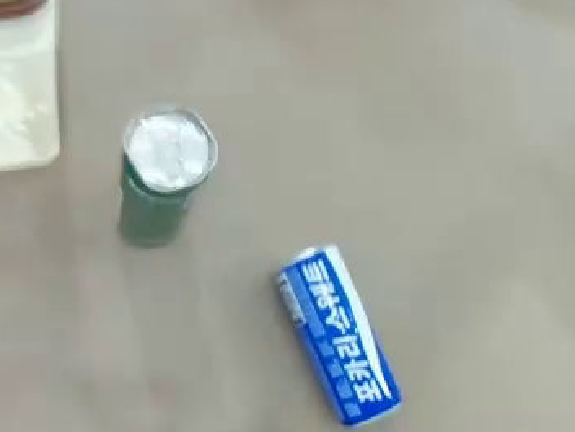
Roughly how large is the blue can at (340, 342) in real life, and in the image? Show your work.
Real span ≈ 13.1 cm
Edges: (302, 254), (374, 420)
Span in the image = √((374 − 302)² + (420 − 254)²) = 181 px
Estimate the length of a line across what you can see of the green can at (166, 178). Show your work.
Real span ≈ 4.7 cm
Edges: (123, 176), (204, 180)
Span in the image = √((204 − 123)² + (180 − 176)²) = 81 px
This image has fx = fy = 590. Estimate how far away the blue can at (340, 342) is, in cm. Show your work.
Distance from the camera = focal length × real span ÷ span in the image = 590 × 13.1 ÷ 181 = 42.7 cm
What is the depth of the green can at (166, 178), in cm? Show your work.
Distance from the camera = focal length × real span ÷ span in the image = 590 × 4.7 ÷ 81 = 34.2 cm
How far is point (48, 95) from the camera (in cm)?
32.5
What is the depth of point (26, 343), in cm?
39.3
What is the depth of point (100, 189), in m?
0.432
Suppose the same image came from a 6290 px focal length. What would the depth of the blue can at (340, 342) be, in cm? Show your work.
Distance from the camera = focal length × real span ÷ span in the image = 6290 × 13.1 ÷ 181 = 455.2 cm
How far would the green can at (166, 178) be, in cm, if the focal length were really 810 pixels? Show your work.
Distance from the camera = focal length × real span ÷ span in the image = 810 × 4.7 ÷ 81 = 47.0 cm
